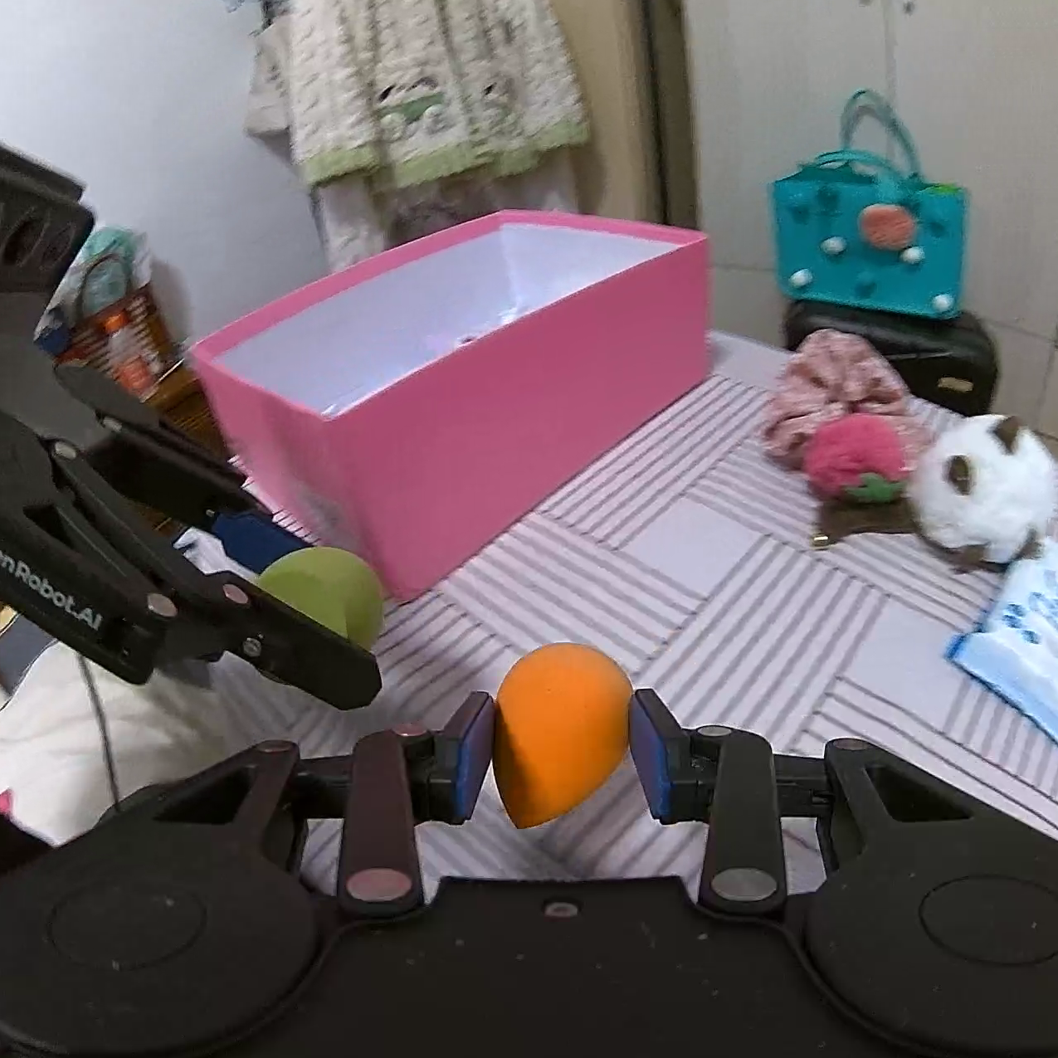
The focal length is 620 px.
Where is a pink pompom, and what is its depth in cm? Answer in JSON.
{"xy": [853, 447], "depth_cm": 27.9}
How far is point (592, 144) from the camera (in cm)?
108.1
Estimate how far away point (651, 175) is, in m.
1.108
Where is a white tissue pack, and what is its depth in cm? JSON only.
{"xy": [1047, 642], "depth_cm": 21.6}
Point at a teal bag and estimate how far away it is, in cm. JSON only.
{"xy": [862, 234], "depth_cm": 72.4}
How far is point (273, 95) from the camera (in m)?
0.995
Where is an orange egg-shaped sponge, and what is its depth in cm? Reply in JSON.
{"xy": [563, 736], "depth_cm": 14.0}
